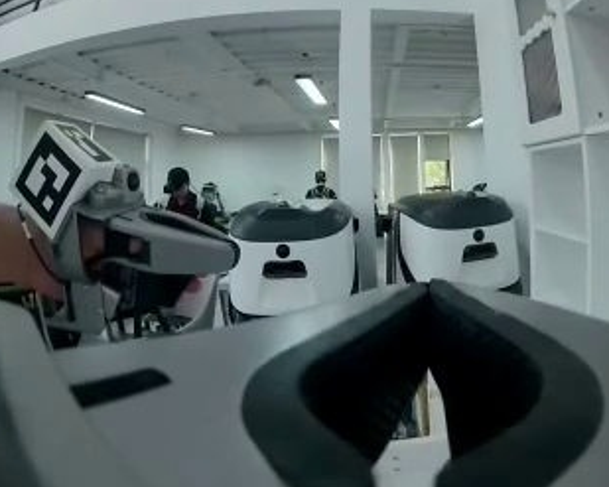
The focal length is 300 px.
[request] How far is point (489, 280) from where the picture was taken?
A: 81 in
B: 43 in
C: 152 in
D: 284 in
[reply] B
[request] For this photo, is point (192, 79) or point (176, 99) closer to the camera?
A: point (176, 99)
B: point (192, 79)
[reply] B
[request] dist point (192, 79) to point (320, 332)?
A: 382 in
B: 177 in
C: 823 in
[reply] B
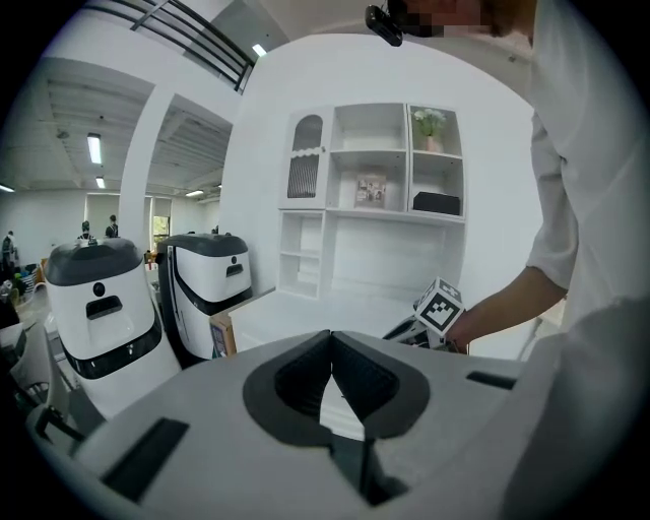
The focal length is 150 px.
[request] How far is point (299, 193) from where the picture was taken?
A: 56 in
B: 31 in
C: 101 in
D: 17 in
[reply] B
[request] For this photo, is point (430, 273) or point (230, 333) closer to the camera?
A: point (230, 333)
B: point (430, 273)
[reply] A
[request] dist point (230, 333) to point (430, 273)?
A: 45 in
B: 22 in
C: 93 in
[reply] A
